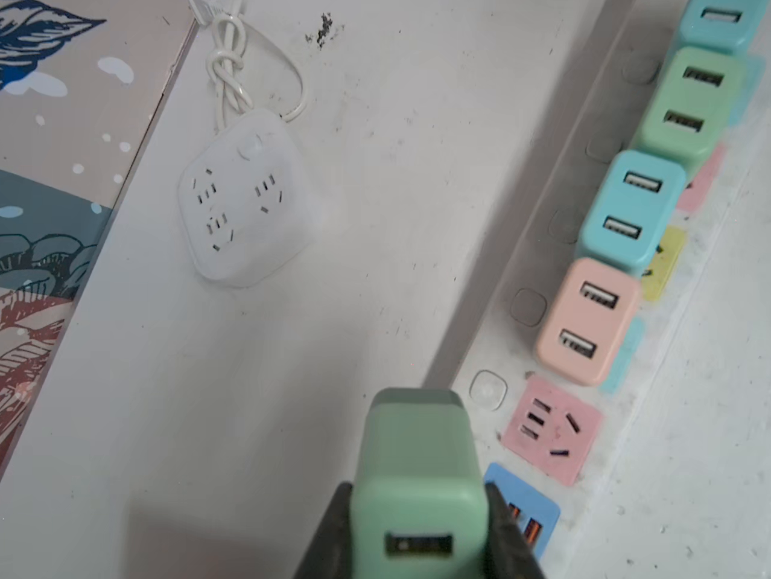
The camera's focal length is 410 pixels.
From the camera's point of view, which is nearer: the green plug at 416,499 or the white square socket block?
Of the green plug at 416,499 and the white square socket block, the lower depth value goes to the green plug.
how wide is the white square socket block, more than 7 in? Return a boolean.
False
